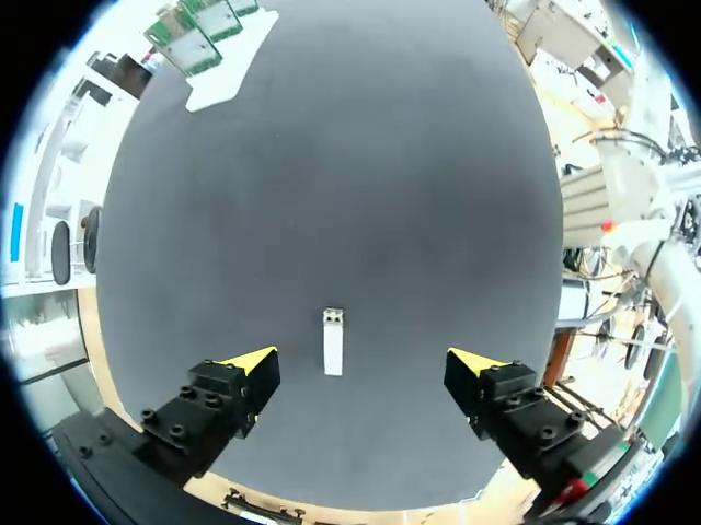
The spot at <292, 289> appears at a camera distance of 178mm.
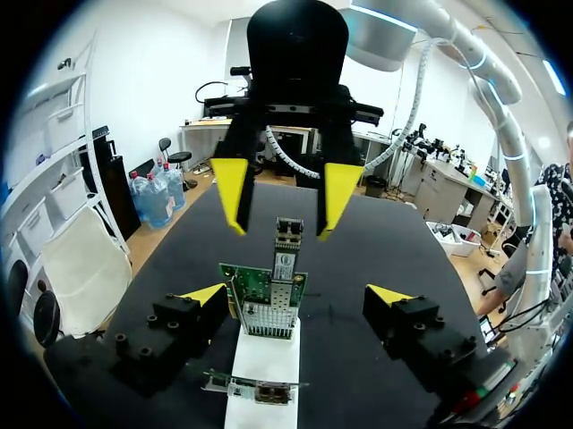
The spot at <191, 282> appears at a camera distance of 264mm.
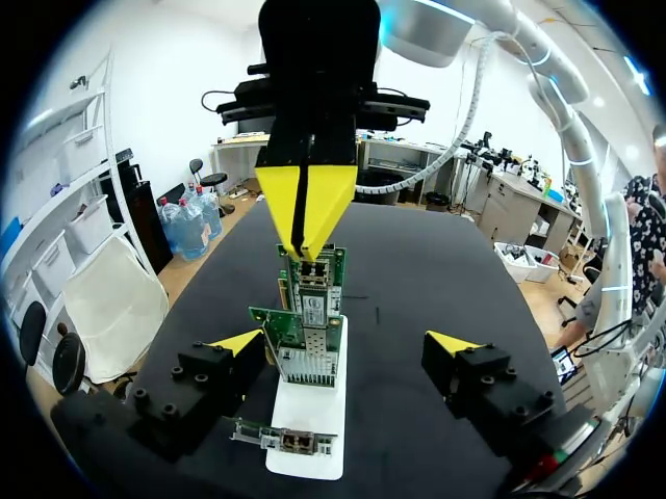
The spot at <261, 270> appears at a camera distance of 387mm.
